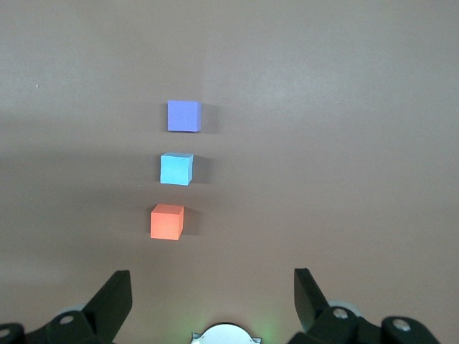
[INFO] gripper advance to level with the blue block near (183, 114): 41.3 cm
[INFO] shift to point the gripper at the blue block near (183, 114): left: 8.1 cm, then up: 13.1 cm
